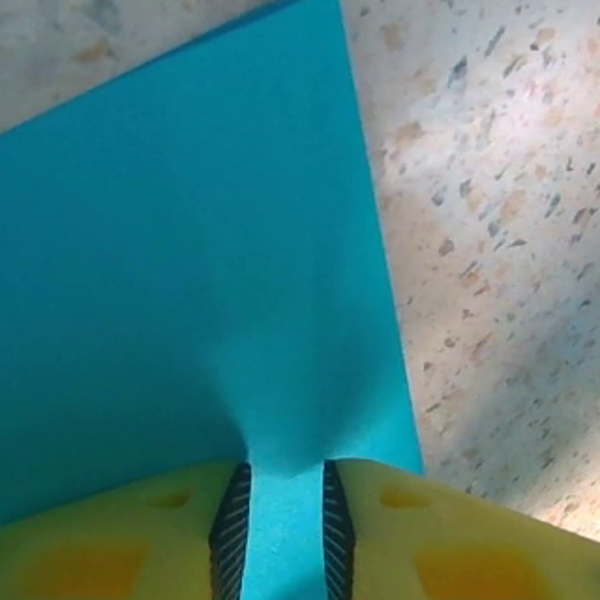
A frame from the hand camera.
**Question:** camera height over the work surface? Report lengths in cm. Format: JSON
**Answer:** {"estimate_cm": 5.4}

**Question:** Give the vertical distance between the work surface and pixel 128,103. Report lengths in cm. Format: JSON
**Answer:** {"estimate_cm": 0.0}

